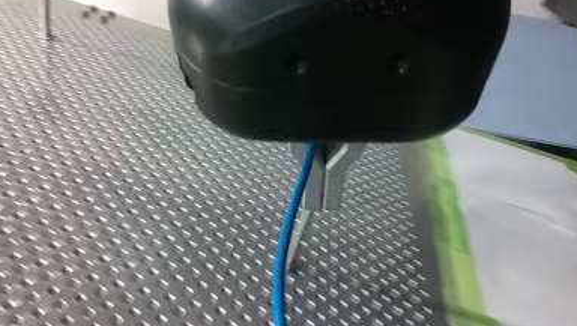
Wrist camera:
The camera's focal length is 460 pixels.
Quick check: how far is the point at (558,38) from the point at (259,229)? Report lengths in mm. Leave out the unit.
1019
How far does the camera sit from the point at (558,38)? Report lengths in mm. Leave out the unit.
1109
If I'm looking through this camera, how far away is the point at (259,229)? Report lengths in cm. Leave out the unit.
44.1
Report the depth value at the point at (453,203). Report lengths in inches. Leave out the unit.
22.8
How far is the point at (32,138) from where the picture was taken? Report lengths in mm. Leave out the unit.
462
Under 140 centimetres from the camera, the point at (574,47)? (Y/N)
Y.
